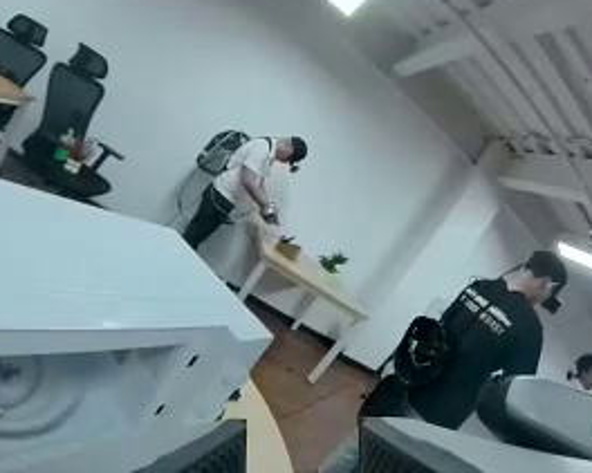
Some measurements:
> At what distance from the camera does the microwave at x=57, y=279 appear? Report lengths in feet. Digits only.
0.9
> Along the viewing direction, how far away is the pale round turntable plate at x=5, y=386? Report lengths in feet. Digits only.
1.1
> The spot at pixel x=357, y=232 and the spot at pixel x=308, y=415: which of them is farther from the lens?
spot at pixel x=357, y=232
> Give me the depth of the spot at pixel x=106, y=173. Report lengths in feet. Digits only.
8.8
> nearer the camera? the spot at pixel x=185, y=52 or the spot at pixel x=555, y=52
spot at pixel x=555, y=52
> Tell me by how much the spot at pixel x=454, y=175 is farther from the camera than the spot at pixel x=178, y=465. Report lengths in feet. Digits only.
10.8
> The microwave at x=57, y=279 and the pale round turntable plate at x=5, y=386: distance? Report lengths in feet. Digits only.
0.7
